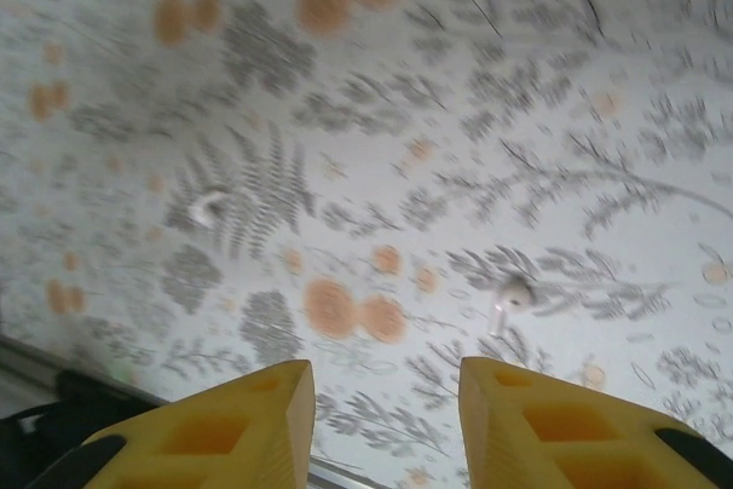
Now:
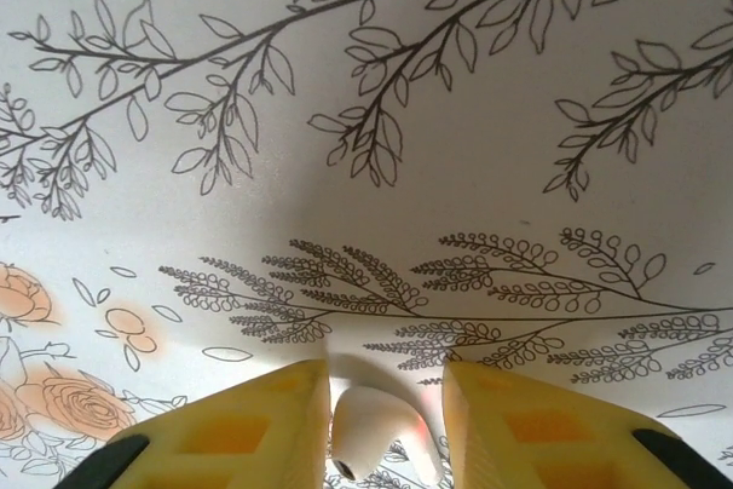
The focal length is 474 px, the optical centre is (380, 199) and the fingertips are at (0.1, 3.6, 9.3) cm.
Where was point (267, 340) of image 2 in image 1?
[478, 289]
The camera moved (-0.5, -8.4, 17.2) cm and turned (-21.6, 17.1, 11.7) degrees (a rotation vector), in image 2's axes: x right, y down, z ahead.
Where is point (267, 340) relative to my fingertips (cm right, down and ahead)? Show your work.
Match in image 1: (478, 289)
Lens distortion: small
Corrected for the turn = (478, 289) rotated by (21.6, -17.1, -11.7) degrees = (332, 101)
Parallax in y = 101 - 340 = -239 px
Pixels from centre = 101 - 199 = -98 px
Depth = (focal length * move down - pixels from centre * move ahead) / parallax = (474 * (-8.4) - (-98) * 17.2) / (-239) = (-3981.6 - (-1685.6)) / (-239) = -2296 / (-239) = 9.6 cm
Right of the camera = (x - centre x) * depth / focal length = (267 - 380) * 9.6 / 474 = -2.3 cm
Down from the camera = (y - centre y) * depth / focal length = (340 - 199) * 9.6 / 474 = 2.9 cm
Offset = (right, down, depth) - fingertips = (-2.3, 2.9, 9.6) - (0.1, 3.6, 9.3) = (-2.4, -0.7, 0.3) cm
Between the fingers? maybe
